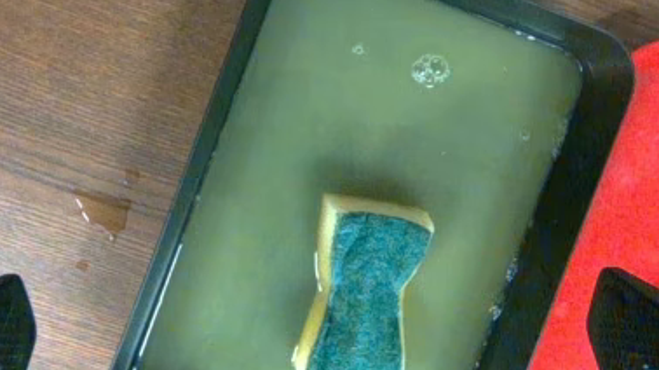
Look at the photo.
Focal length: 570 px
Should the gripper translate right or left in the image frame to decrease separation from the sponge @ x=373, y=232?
right

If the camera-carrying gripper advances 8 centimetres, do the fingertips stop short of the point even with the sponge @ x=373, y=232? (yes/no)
yes

